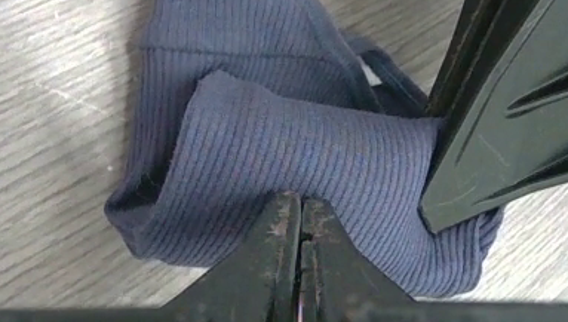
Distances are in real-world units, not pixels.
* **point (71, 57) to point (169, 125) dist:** 3.4 centimetres
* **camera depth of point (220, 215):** 14.4 centimetres
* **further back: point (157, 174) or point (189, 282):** Point (189, 282)
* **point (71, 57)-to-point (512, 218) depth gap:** 6.9 centimetres
